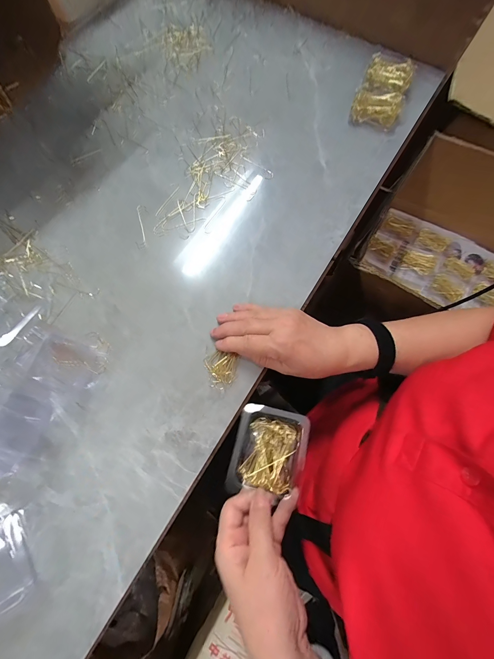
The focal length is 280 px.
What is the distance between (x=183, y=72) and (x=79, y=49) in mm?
199

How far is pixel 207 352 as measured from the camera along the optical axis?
33.1cm

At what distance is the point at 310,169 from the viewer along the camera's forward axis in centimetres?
41.0

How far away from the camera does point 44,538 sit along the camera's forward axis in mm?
285

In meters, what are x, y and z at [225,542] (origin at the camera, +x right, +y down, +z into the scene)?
(-0.019, 0.189, 0.248)

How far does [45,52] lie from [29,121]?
0.156 m

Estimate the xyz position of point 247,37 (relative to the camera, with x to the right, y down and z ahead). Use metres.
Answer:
(0.001, -0.525, 0.502)

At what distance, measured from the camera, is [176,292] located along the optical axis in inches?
14.02

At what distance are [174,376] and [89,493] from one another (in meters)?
0.147

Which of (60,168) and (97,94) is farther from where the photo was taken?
(97,94)

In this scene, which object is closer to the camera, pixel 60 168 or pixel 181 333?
pixel 181 333

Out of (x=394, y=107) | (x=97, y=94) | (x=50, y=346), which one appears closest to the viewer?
(x=50, y=346)

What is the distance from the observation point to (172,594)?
522 millimetres

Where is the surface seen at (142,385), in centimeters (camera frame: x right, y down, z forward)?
(-12.1, 6.5, 32.4)

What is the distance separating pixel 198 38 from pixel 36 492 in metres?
0.725

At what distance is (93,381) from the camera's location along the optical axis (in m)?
0.326

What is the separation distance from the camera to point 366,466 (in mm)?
253

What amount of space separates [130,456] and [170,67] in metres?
0.607

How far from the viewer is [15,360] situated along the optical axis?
12.99 inches

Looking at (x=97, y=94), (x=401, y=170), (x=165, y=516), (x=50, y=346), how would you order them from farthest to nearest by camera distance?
(x=401, y=170), (x=97, y=94), (x=50, y=346), (x=165, y=516)

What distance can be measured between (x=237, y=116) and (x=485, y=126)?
442 millimetres

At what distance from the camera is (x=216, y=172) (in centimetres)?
40.9

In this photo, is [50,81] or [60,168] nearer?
[60,168]
